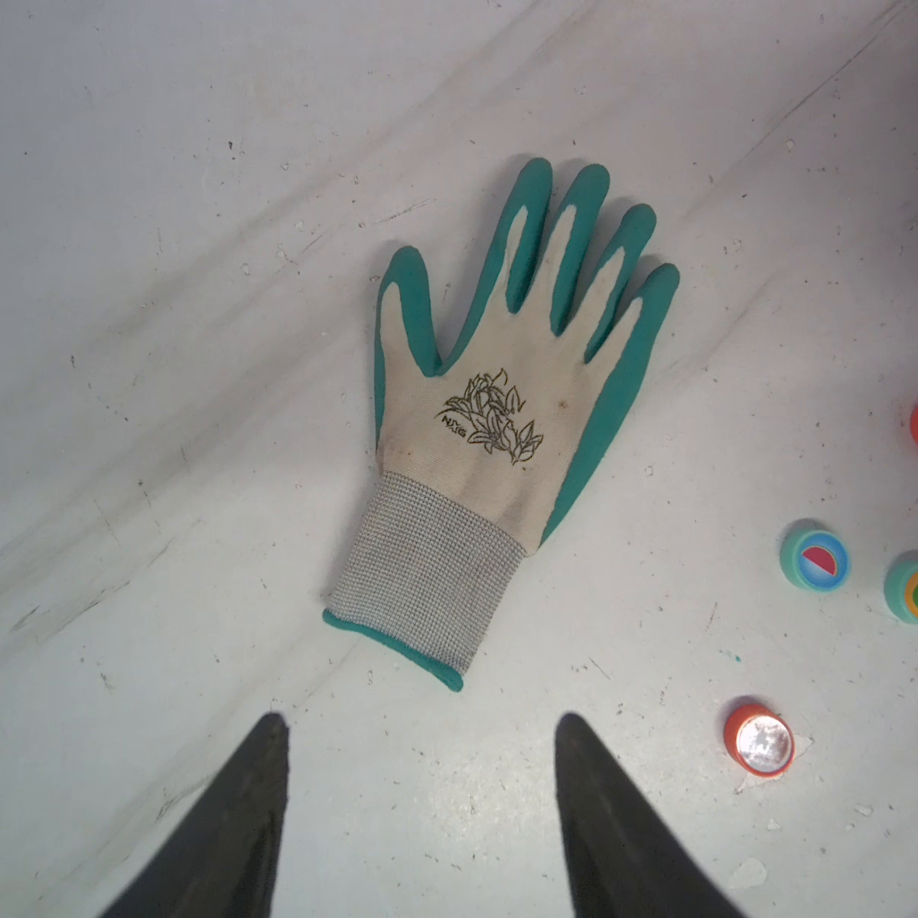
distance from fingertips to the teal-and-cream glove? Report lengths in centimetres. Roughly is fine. 16
